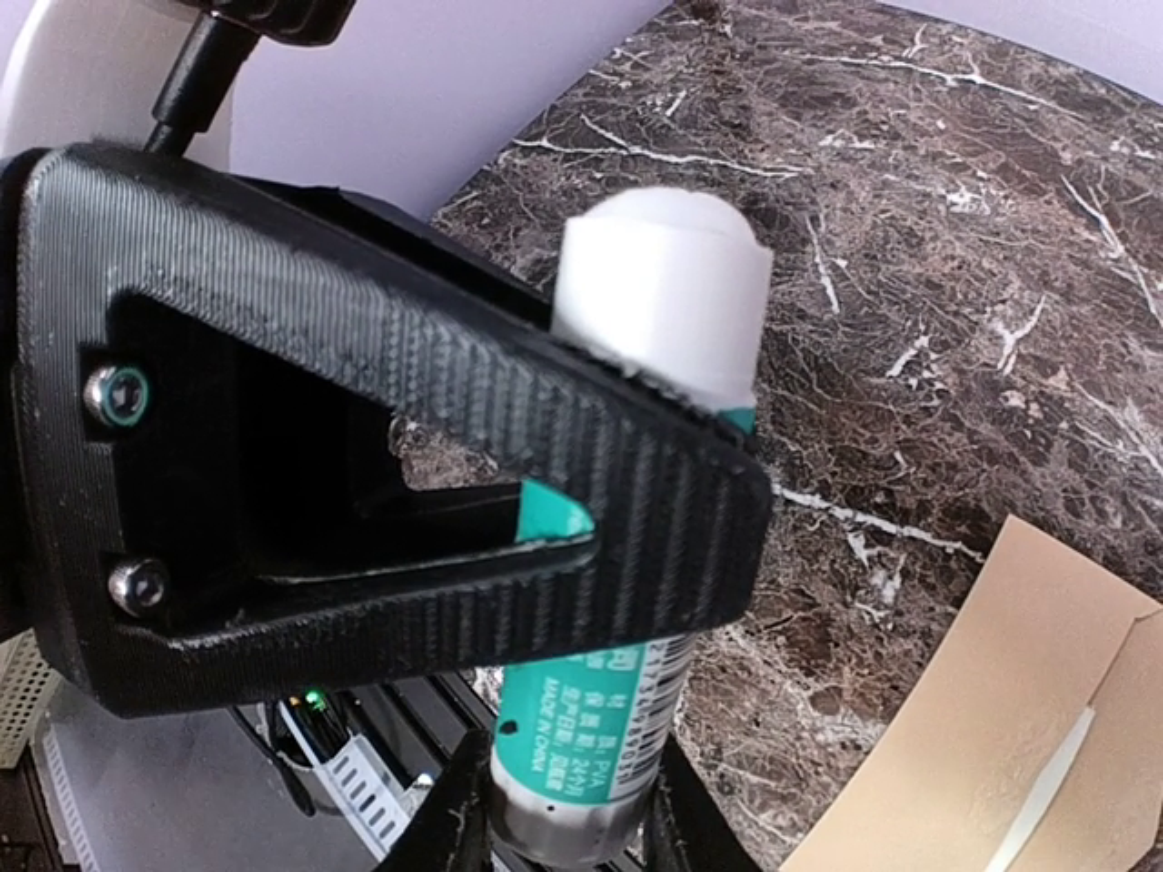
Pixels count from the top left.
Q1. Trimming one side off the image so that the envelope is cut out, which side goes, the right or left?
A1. right

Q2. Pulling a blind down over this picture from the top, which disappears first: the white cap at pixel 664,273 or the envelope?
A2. the white cap

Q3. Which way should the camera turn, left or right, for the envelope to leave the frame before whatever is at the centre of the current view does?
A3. left

